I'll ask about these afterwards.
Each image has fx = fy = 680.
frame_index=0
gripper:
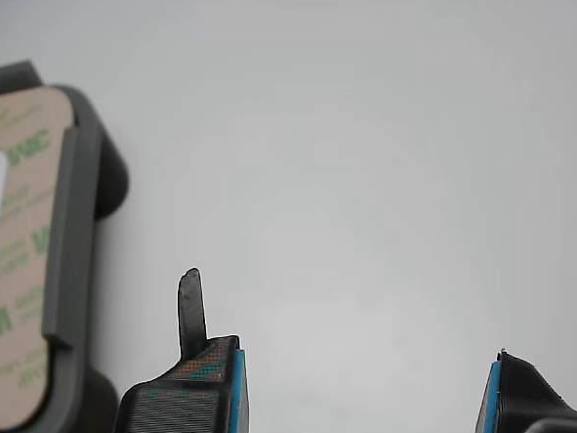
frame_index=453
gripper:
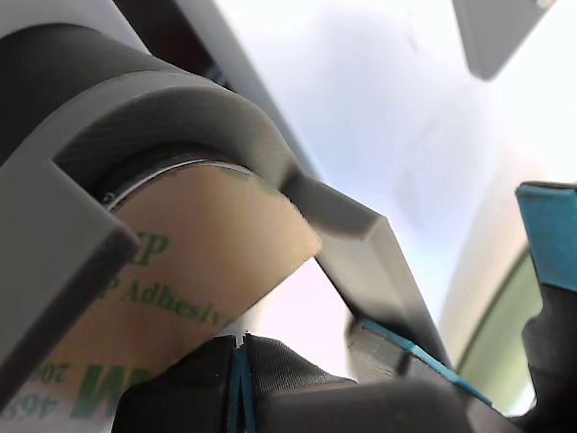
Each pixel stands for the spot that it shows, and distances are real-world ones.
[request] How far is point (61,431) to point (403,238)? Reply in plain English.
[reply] I get 27.9 cm.
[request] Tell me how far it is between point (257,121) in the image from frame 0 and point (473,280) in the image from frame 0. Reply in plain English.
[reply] 14.3 cm
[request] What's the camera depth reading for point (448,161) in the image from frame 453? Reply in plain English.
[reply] Close to 36.2 cm.
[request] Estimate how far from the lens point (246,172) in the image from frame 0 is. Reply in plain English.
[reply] 35.1 cm.
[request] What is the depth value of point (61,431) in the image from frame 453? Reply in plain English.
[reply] I'd say 10.5 cm.
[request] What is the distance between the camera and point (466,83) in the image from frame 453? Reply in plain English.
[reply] It's roughly 33.9 cm from the lens.
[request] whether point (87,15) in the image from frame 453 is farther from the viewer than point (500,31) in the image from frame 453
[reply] no
